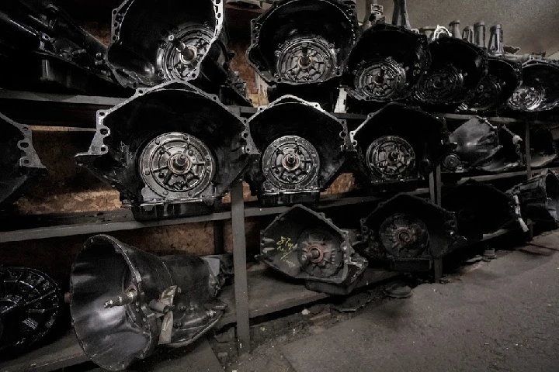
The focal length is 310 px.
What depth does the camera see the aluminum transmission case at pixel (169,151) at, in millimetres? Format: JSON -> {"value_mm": 914}
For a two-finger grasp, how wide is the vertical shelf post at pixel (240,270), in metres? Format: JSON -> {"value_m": 0.034}
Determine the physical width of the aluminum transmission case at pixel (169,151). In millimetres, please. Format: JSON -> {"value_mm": 520}
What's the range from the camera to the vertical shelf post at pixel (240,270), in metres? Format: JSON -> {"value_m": 0.957}
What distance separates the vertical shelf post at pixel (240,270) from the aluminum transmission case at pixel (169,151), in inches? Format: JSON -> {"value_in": 16.6}
